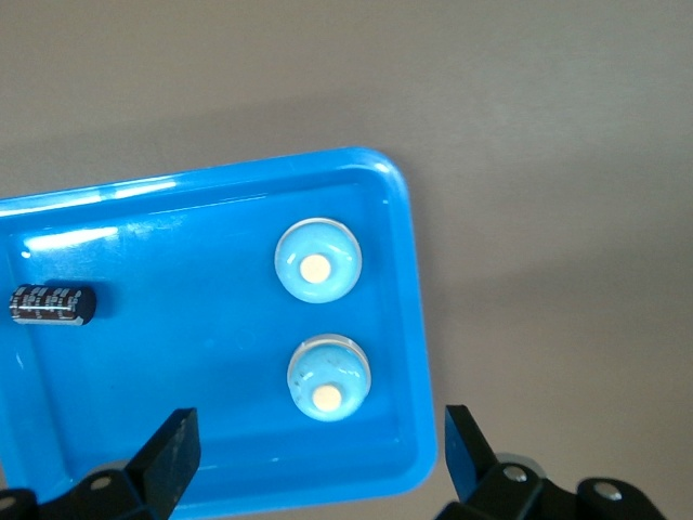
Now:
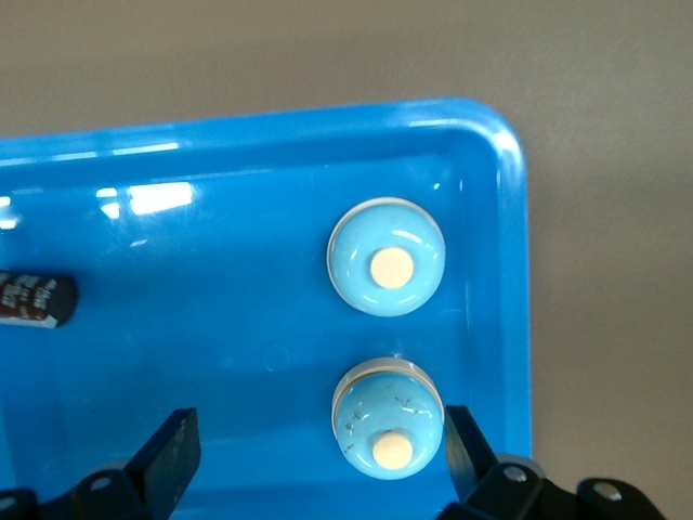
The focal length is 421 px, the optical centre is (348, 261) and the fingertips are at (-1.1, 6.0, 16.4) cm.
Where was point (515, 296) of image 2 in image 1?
[408, 281]
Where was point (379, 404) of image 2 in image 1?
[317, 366]
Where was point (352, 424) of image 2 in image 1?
[299, 381]
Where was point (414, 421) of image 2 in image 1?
[342, 376]
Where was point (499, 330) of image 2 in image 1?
[399, 305]
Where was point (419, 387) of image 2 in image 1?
[347, 352]
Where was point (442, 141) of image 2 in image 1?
[350, 176]
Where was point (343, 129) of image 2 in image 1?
[277, 173]
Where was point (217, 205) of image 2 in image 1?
[194, 229]
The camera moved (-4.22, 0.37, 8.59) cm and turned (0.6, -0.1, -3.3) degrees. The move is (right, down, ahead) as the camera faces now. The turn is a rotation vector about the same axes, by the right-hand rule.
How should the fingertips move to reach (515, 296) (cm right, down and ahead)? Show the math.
Same point in image 1: (408, 281)
Lens distortion: small
Without the rotation = (408, 281) rotated by (-0.6, 0.1, 3.3) degrees = (407, 289)
Shift in x = 407 - 515 = -108 px
Pixels from centre = 407 - 348 = 59 px
Depth = (focal length * move right - pixels from centre * move ahead) / shift = (421 * (-4.22) - 59 * 8.59) / (-108) = (-1776.62 - 506.81) / (-108) = -2283.43 / (-108) = 21.1 cm
Right of the camera = (x - centre x) * depth / focal length = (515 - 348) * 21.1 / 421 = 8.4 cm
Down from the camera = (y - centre y) * depth / focal length = (296 - 261) * 21.1 / 421 = 1.8 cm
Offset = (right, down, depth) - fingertips = (8.4, 1.8, 21.1) - (-1.1, 6.0, 16.4) = (9.5, -4.2, 4.7) cm
Is that point where the fingertips would close? no
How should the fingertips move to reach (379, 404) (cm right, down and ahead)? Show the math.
Same point in image 1: (317, 366)
Lens distortion: small
Without the rotation = (317, 366) rotated by (-0.6, 0.1, 3.3) degrees = (312, 369)
Shift in x = 312 - 379 = -67 px
Pixels from centre = 312 - 348 = -36 px
Depth = (focal length * move right - pixels from centre * move ahead) / shift = (421 * (-4.22) - (-36) * 8.59) / (-67) = (-1776.62 - (-309.24)) / (-67) = -1467.38 / (-67) = 21.9 cm
Right of the camera = (x - centre x) * depth / focal length = (379 - 348) * 21.9 / 421 = 1.6 cm
Down from the camera = (y - centre y) * depth / focal length = (404 - 261) * 21.9 / 421 = 7.4 cm
Offset = (right, down, depth) - fingertips = (1.6, 7.4, 21.9) - (-1.1, 6.0, 16.4) = (2.7, 1.4, 5.5) cm
Is that point where the fingertips would close? no
